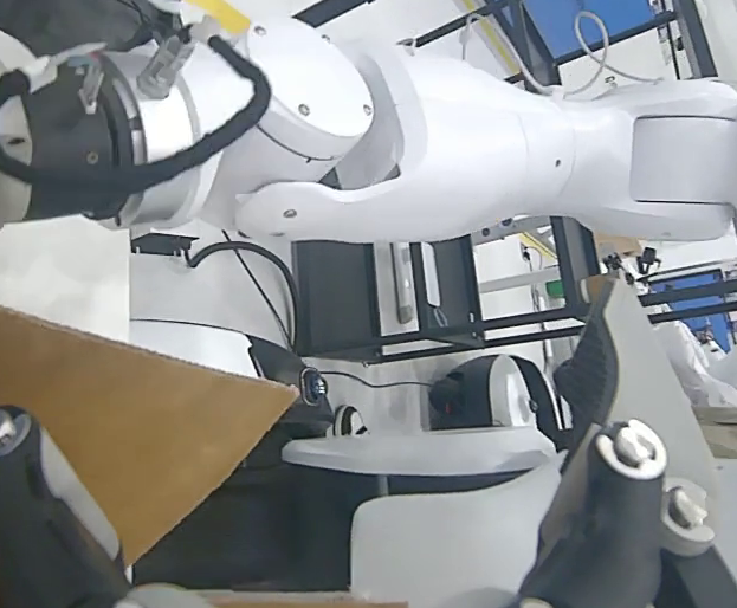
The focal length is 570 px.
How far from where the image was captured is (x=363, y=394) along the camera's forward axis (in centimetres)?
182.5

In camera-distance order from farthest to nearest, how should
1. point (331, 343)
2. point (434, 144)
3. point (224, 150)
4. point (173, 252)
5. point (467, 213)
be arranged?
1. point (331, 343)
2. point (173, 252)
3. point (467, 213)
4. point (434, 144)
5. point (224, 150)

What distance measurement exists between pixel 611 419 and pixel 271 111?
0.19m

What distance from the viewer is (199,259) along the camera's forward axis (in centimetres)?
129.9

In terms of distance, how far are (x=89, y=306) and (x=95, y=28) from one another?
48.2 centimetres

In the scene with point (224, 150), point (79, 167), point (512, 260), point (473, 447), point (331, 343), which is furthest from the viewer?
point (512, 260)

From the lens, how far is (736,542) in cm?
32.3

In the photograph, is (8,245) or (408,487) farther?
(408,487)

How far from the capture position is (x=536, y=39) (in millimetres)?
1438

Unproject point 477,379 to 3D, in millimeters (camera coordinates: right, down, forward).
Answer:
(375, 258, 2008)

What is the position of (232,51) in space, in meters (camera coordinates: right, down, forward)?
(-0.055, -0.102, 0.219)

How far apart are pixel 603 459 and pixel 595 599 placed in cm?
2.0

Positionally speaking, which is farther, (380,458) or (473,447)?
(380,458)

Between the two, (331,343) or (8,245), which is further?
(331,343)

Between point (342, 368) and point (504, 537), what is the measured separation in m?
1.34

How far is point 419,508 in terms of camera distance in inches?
17.80

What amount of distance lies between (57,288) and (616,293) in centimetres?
39.4

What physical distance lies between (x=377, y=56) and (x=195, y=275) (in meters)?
1.09

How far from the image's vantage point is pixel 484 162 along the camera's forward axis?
31.4 cm

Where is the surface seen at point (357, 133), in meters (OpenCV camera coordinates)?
(-0.005, -0.081, 0.263)

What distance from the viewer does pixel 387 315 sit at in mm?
1779

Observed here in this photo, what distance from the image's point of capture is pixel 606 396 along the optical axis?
9.9 centimetres

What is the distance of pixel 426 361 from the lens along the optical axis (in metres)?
2.14
